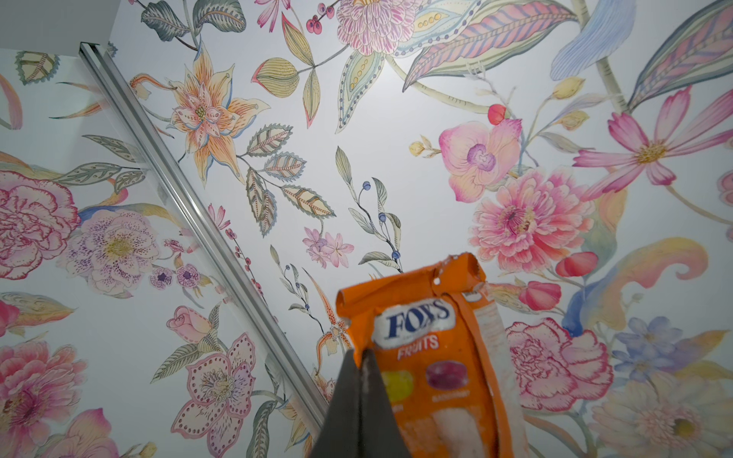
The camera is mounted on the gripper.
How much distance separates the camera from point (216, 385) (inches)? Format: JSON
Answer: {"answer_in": 18.2}
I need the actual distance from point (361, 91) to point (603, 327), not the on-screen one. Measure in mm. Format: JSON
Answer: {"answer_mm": 387}
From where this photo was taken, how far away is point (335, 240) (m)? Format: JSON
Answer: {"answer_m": 0.420}
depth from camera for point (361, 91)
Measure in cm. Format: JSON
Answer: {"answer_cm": 32.4}
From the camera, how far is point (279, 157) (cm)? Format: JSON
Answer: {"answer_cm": 41.2}
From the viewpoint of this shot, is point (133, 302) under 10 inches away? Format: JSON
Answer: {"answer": false}
